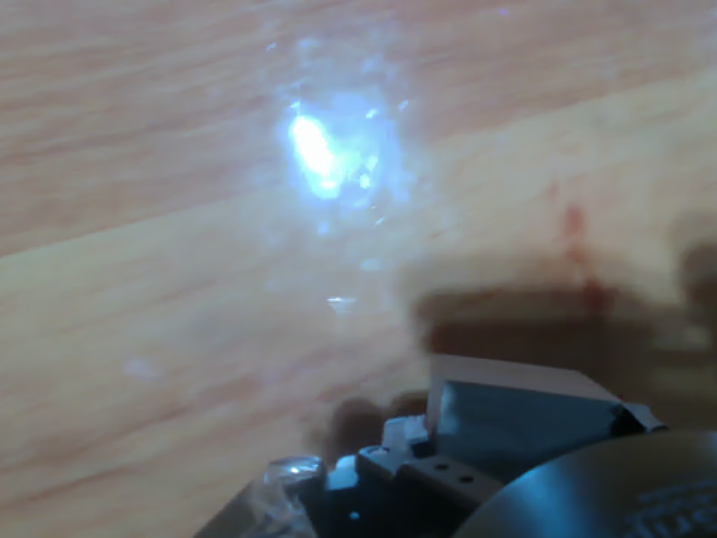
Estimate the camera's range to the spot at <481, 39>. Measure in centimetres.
About 27.7cm from the camera.

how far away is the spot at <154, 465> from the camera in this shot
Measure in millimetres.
Close to 294mm.

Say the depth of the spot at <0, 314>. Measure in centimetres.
Somewhere near 29.0cm.

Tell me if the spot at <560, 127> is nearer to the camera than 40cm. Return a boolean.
True

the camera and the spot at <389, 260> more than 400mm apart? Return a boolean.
False

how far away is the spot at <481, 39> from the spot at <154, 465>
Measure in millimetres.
Straight line: 226mm.

